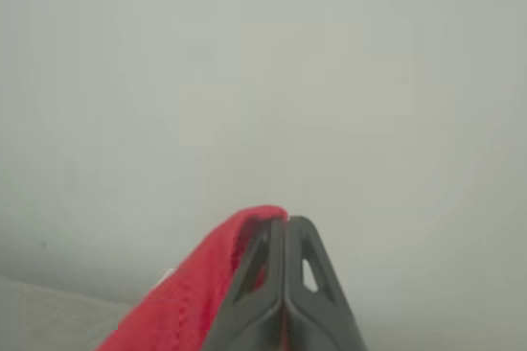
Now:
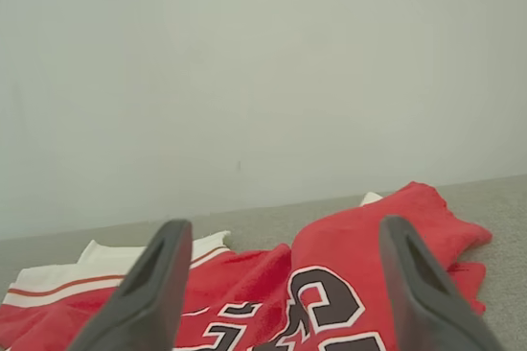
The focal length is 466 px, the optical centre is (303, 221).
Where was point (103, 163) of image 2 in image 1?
out of view
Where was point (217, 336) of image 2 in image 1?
out of view
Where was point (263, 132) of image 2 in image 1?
[152, 162]
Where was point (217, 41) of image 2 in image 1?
[115, 14]
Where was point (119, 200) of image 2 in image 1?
out of view
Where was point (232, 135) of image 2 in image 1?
[106, 149]
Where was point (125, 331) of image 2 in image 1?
on the gripper
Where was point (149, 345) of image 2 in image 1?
on the gripper
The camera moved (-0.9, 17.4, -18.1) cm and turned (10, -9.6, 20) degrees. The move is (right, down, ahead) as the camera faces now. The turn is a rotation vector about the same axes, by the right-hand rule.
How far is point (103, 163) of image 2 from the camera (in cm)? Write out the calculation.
In image 1: out of view, so can't triangulate
Depth by eye ≈ 63.9 cm
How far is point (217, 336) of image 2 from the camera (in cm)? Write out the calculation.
In image 1: out of view, so can't triangulate
Depth by eye ≈ 26.2 cm
